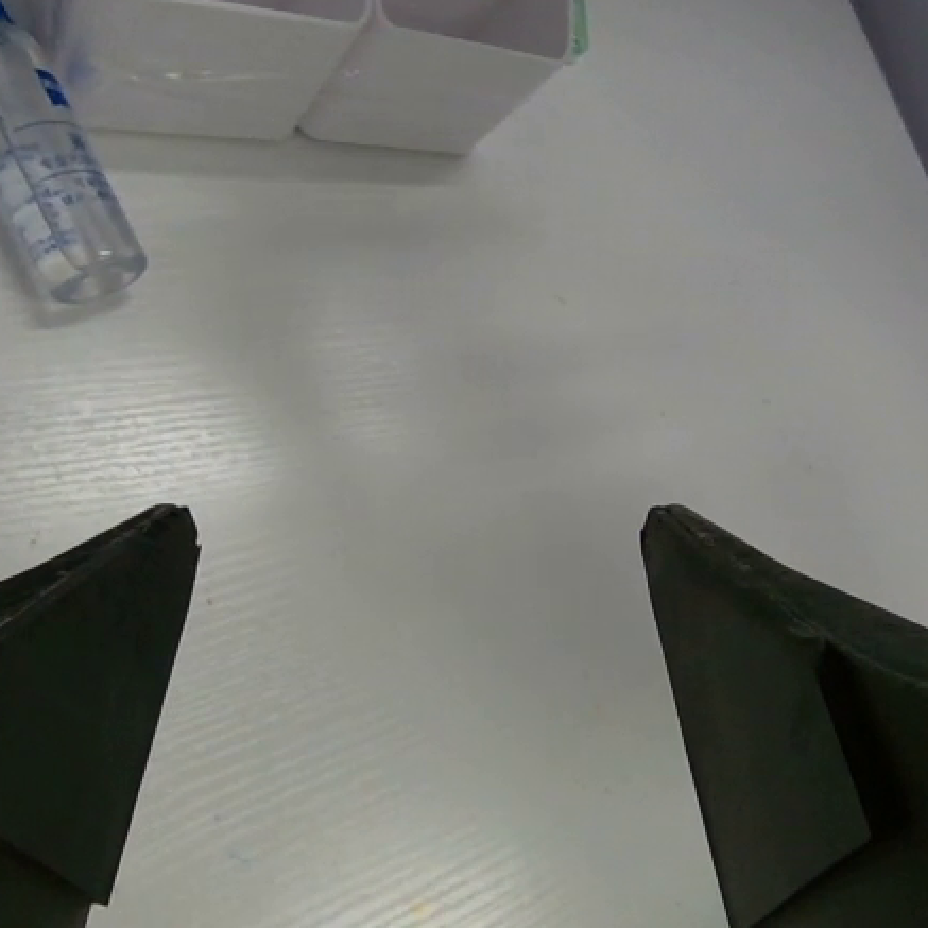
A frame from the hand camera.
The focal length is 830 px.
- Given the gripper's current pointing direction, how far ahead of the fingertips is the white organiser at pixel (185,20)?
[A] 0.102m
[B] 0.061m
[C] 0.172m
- C
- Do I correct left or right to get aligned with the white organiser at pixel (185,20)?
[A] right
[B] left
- B
